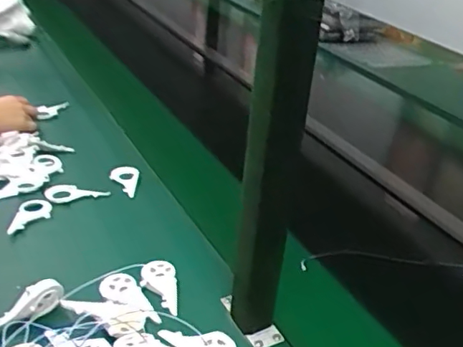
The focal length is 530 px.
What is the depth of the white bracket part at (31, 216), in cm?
80.3
